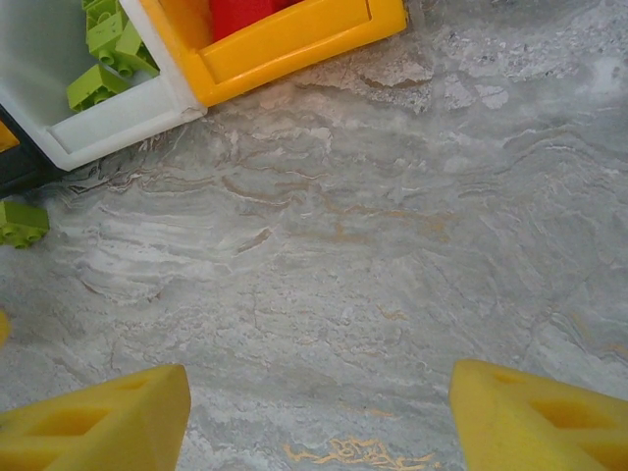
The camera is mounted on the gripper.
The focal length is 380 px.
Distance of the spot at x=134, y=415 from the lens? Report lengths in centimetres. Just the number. 7
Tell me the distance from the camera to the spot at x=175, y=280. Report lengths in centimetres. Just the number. 24
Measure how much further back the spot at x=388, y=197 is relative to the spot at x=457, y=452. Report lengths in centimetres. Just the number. 3
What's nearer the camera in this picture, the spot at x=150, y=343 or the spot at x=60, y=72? spot at x=150, y=343
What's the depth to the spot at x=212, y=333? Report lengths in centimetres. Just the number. 23
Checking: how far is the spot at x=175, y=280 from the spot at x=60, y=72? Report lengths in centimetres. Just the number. 18
